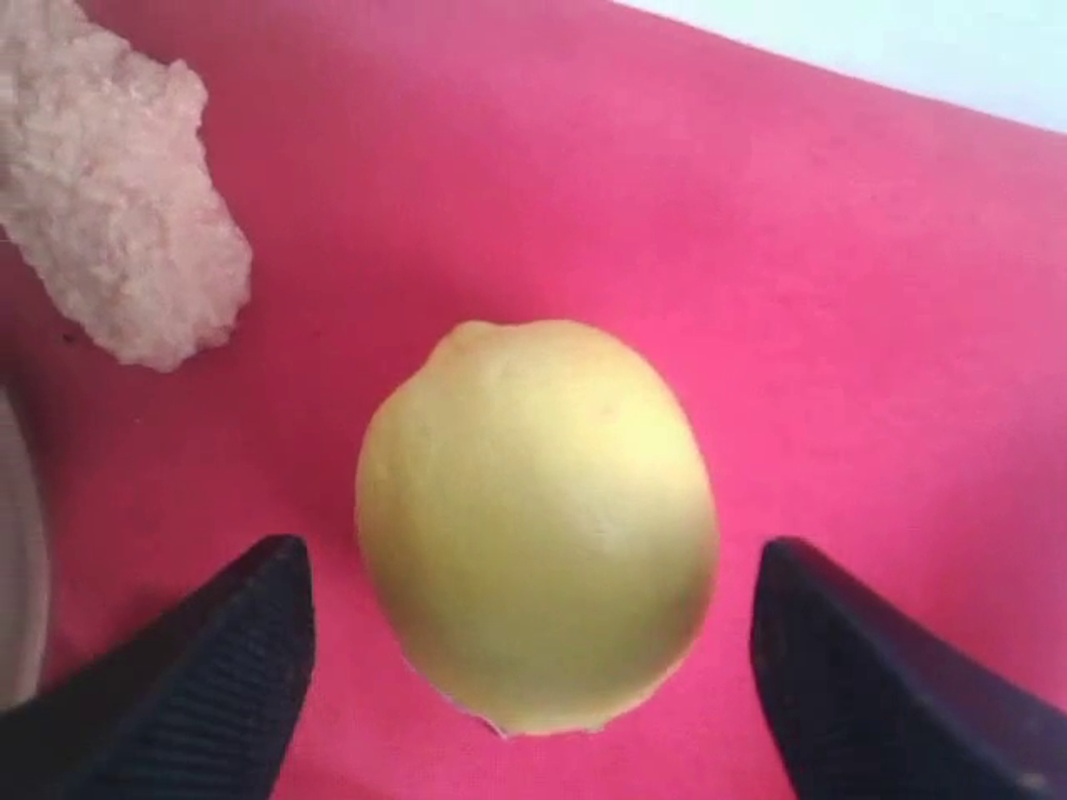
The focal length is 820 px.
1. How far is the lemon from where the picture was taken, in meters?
0.108 m.
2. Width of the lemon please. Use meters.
0.055 m.
